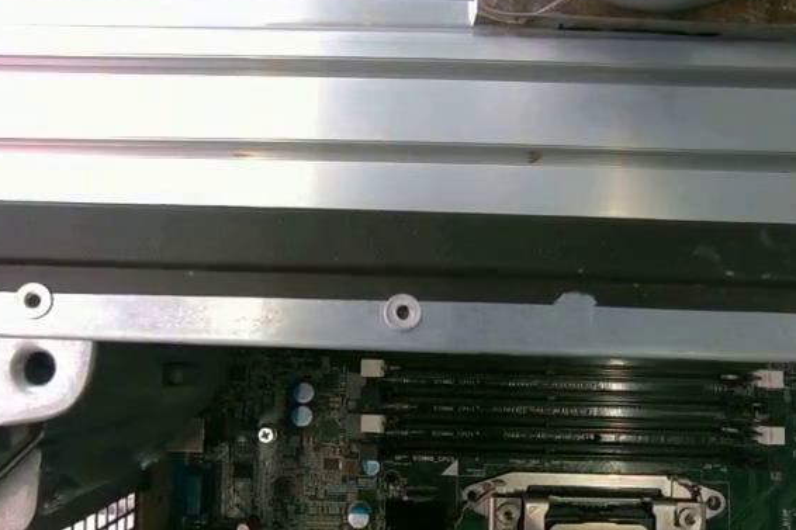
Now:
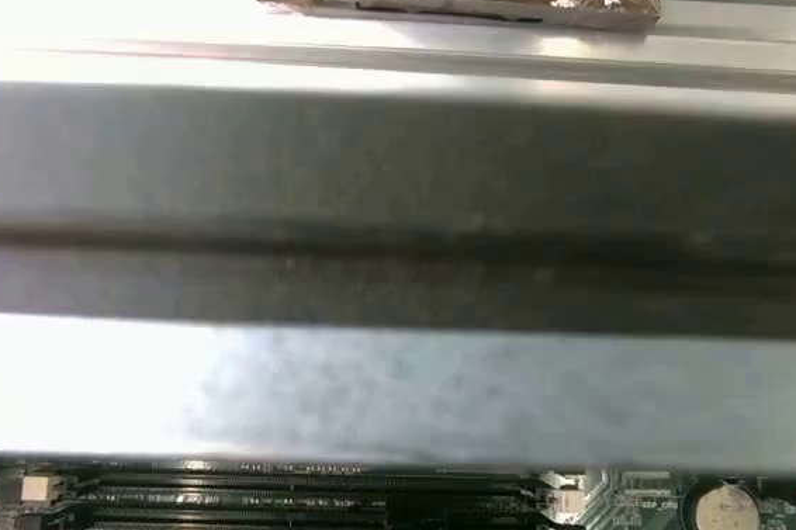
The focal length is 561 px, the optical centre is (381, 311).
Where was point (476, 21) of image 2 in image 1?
[660, 37]
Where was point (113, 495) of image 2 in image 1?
[406, 431]
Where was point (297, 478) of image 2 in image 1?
[546, 418]
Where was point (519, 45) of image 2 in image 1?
[697, 57]
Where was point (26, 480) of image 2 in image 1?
[361, 417]
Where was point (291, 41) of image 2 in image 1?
[504, 58]
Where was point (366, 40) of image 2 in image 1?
[566, 56]
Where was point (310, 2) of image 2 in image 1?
[521, 25]
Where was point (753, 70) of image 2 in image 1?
out of view
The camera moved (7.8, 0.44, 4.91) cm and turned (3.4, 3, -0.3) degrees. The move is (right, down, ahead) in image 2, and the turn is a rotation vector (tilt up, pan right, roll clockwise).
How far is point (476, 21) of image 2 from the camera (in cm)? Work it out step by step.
Match in image 1: (660, 37)
Lens distortion: small
Corrected for the turn = (660, 37) rotated by (-3.4, -3, 0.3) degrees = (619, 84)
Shift in x = 619 - 476 = 143 px
Pixels from centre = 619 - 381 = 238 px
Depth = (focal length * move right - pixels from centre * move ahead) / shift = (561 * 7.8 - 238 * 4.91) / 143 = (4375.8 - 1168.58) / 143 = 3207.22 / 143 = 22.4 cm
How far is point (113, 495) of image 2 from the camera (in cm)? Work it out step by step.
Match in image 1: (406, 431)
Lens distortion: small
Corrected for the turn = (406, 431) rotated by (-3.4, -3, 0.3) degrees = (376, 466)
Shift in x = 376 - 113 = 263 px
Pixels from centre = 376 - 381 = -5 px
Depth = (focal length * move right - pixels from centre * move ahead) / shift = (561 * 7.8 - (-5) * 4.91) / 263 = (4375.8 - (-24.55)) / 263 = 4400.35 / 263 = 16.7 cm
